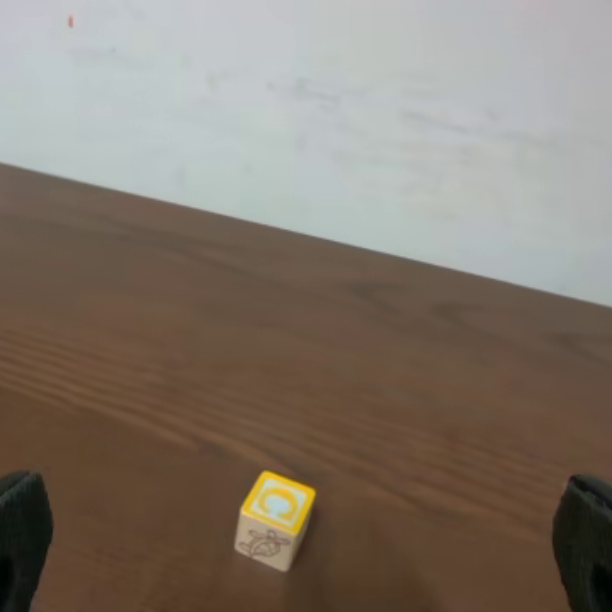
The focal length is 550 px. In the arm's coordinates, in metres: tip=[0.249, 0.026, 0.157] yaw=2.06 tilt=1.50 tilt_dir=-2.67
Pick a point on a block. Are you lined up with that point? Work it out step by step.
Block: at (272, 521)
Spot straight below the gripper: below the picture
Error right in the picture ≈ 0.013 m
Error up in the picture ≈ 0.107 m
Picture right, in the arm's axes = (cos(yaw), sin(yaw)) = (cos(2.06), sin(2.06)) = (-0.470, 0.883)
Picture up, in the arm's axes = (-sin(yaw), cos(yaw)) = (-0.883, -0.470)
Move = error right × picture right + error up × picture up = 0.013 × (-0.470, 0.883) + 0.107 × (-0.883, -0.470) = (-0.101, -0.039) m
Goal = tip + move = (0.249, 0.026) + (-0.101, -0.039) = (0.148, -0.013) m
Length of the move = √((-0.101)² + (-0.039)²) = 0.108 m
Lined up (within 0.02 m)? 0.108 ≥ 0.02, so no
